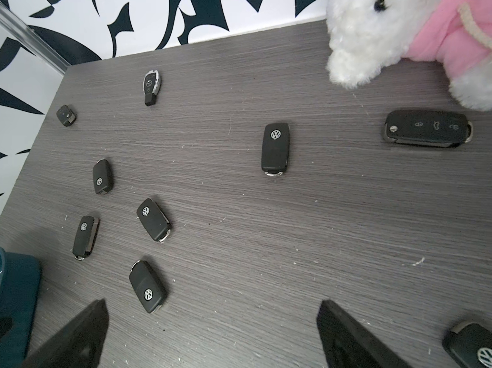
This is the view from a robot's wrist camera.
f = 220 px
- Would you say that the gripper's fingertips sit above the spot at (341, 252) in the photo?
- No.
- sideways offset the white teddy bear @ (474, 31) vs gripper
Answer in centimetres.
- 24 centimetres right.
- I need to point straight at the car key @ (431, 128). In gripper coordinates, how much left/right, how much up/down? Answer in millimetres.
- 218 millimetres right and 38 millimetres up.
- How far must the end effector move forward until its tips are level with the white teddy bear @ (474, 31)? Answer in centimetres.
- About 18 centimetres.
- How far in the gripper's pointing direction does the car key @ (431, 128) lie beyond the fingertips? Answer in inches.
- About 6 inches.
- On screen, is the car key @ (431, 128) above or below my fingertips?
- Above.
